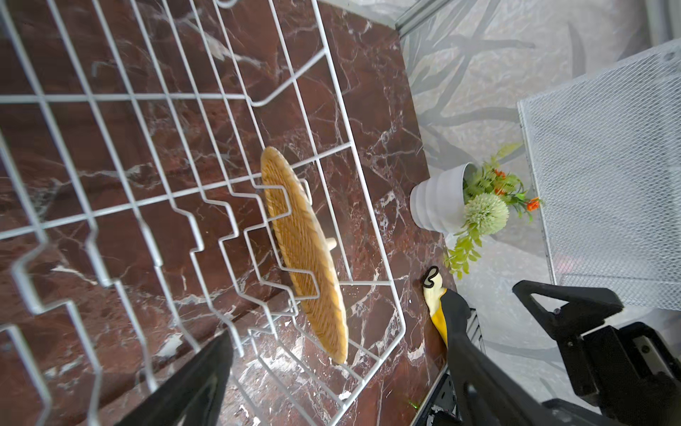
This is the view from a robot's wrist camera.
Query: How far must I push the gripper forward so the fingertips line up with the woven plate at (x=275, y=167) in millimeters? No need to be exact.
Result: 111 millimeters
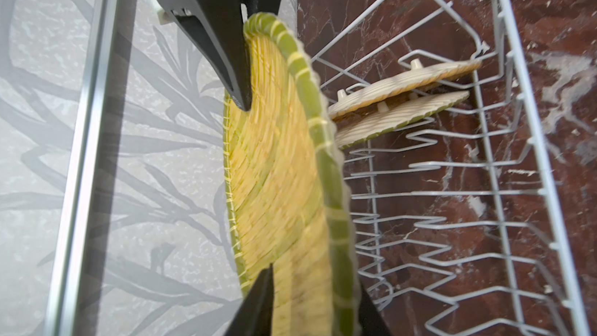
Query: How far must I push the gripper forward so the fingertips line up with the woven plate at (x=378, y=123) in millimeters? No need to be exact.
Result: 115 millimeters
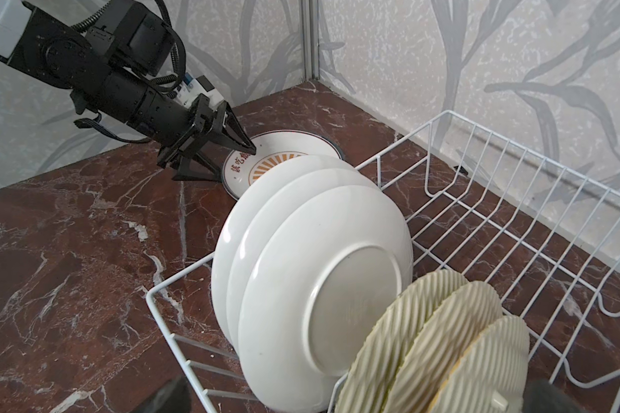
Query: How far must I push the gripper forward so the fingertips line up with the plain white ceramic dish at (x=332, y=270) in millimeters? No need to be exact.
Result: 154 millimeters
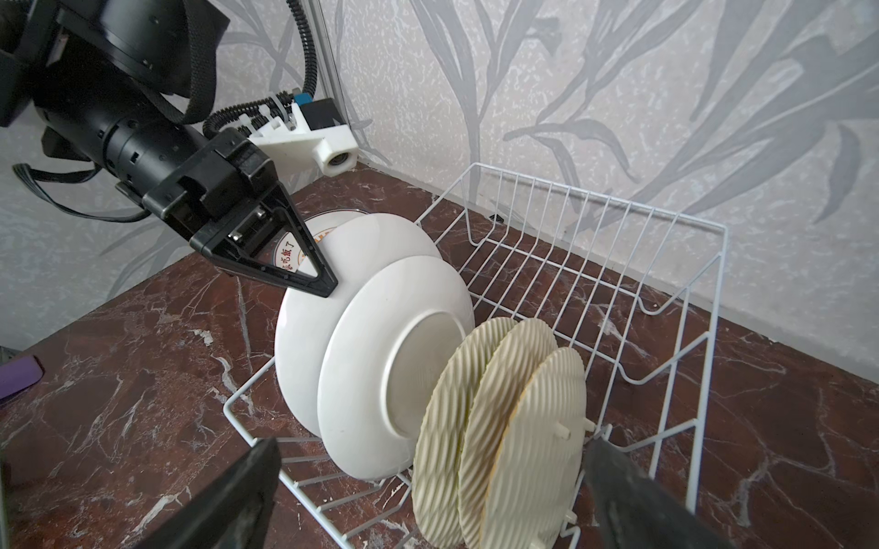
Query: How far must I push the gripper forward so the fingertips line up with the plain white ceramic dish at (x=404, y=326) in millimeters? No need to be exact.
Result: 147 millimeters
